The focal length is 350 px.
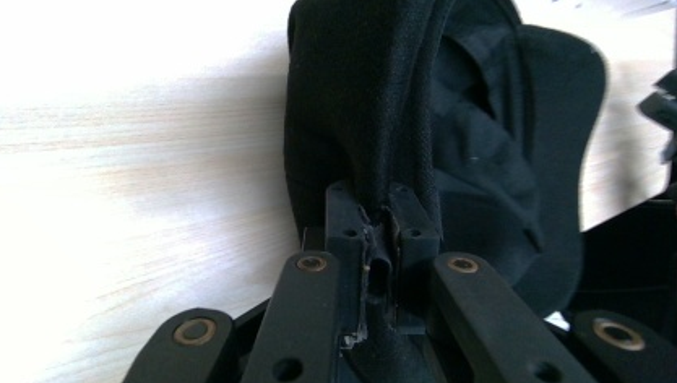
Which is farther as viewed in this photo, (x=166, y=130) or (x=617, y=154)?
(x=617, y=154)

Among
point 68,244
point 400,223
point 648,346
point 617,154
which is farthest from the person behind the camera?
point 617,154

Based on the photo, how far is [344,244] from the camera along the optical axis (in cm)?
8.0

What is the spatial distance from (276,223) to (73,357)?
0.353 ft

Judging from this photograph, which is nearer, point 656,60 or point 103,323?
point 103,323

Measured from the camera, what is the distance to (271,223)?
196 millimetres

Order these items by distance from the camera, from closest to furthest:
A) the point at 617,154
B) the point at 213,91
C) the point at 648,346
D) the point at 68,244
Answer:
1. the point at 648,346
2. the point at 68,244
3. the point at 213,91
4. the point at 617,154

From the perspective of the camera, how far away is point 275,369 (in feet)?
0.159

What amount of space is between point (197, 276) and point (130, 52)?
0.108 meters

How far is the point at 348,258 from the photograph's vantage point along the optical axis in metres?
0.081

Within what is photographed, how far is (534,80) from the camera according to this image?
27.3cm

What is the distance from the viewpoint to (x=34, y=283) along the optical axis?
0.142 meters

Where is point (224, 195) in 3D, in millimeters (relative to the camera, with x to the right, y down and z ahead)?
(-58, 2, 180)

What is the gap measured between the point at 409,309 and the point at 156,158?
0.443 ft

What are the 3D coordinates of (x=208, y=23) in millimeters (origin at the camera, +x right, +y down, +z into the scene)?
(-62, -81, 169)

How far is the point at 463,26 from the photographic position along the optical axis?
25.8 centimetres

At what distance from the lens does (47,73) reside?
0.455ft

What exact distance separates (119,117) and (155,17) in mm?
48

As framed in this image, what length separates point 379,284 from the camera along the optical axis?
0.293 feet

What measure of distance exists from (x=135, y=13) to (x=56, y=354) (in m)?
0.150

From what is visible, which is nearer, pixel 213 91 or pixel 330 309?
pixel 330 309

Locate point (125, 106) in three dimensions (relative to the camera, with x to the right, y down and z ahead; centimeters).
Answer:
(-9.3, -3.7, 15.4)

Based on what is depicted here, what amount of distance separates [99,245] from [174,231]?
0.100 feet
